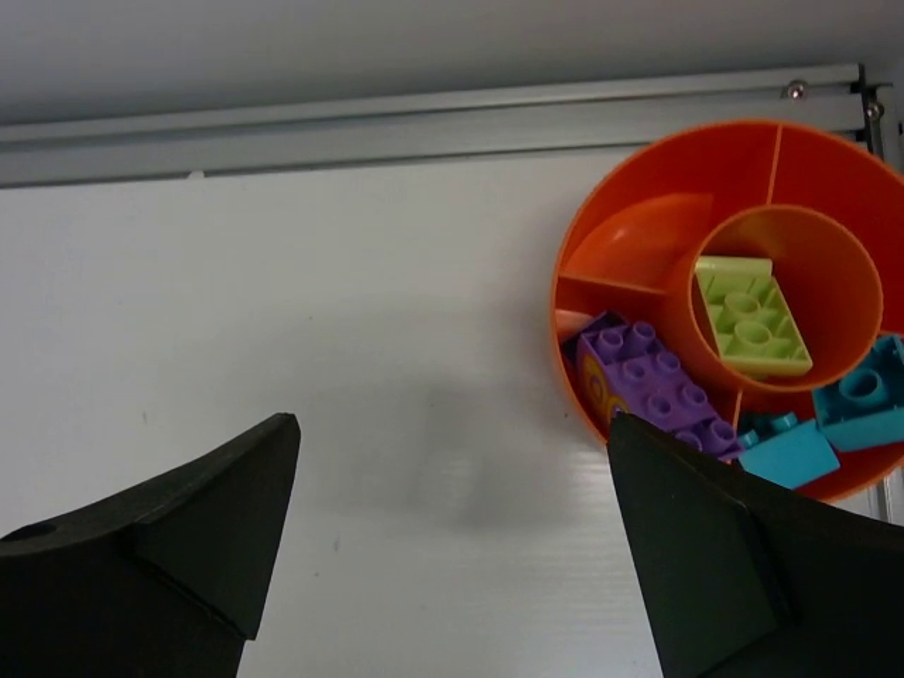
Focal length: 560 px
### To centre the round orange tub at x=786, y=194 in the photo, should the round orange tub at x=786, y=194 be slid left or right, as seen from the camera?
left

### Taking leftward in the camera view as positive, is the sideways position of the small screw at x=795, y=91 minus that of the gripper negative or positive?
negative

